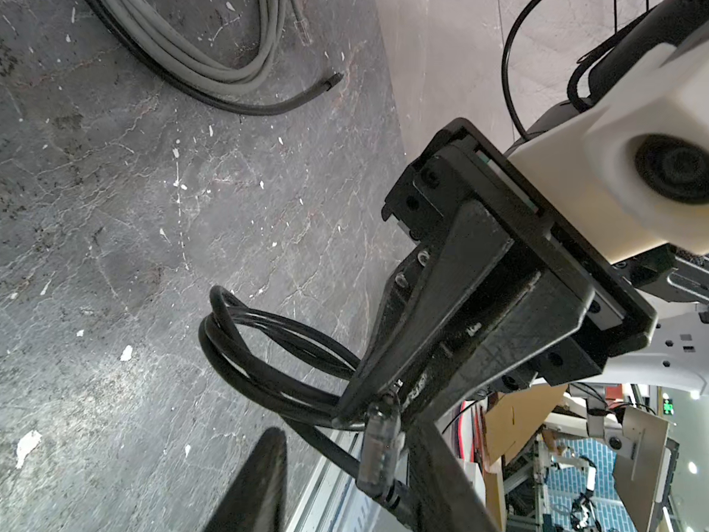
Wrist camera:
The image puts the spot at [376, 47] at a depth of 23.1 in.
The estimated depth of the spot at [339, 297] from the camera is 17.2 in.
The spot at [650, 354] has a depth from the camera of 15.6 in.
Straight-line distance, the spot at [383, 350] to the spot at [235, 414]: 7.7 in.
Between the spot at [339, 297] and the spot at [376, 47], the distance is 14.9 in.
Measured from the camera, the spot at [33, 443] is 7.0 in away.
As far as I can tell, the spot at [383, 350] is 5.2 in from the camera.
